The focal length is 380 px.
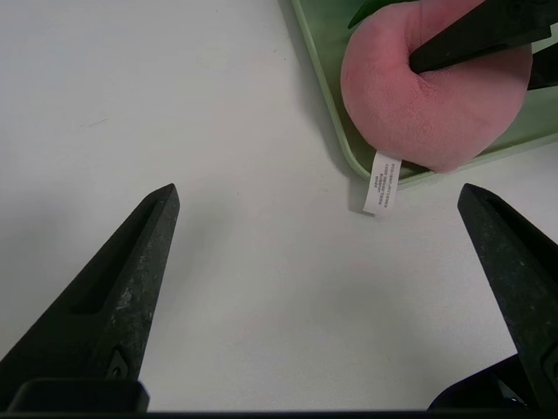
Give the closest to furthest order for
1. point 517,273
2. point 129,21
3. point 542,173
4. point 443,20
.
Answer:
point 517,273 → point 443,20 → point 129,21 → point 542,173

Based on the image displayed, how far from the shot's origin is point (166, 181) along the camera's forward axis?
0.243 meters

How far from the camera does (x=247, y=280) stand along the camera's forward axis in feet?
0.799

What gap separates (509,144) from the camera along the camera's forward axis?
29.3 cm

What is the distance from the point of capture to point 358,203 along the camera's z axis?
26.5 cm

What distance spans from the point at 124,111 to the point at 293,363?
19.6 cm

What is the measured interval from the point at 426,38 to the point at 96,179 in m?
0.211

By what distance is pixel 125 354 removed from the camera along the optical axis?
0.080 meters

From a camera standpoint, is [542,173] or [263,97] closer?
[263,97]

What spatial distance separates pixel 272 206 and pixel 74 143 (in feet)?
0.432

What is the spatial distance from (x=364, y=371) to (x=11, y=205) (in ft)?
0.801

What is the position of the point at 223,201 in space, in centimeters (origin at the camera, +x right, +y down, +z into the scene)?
(-3.6, -0.6, 24.8)

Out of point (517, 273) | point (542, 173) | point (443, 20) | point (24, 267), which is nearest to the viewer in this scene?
point (517, 273)

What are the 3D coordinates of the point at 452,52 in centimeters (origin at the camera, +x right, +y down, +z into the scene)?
(9.0, -8.1, 19.0)

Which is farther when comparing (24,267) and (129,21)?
(129,21)

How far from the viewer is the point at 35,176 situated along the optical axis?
0.753ft

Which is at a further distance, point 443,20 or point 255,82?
point 255,82

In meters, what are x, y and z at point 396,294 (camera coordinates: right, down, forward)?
(0.082, 0.059, 0.260)

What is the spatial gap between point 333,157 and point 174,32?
0.141 metres

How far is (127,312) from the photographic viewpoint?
0.081 metres

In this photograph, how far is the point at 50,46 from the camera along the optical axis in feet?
0.796

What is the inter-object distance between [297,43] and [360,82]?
0.079 m

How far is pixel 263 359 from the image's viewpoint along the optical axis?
23.8 cm
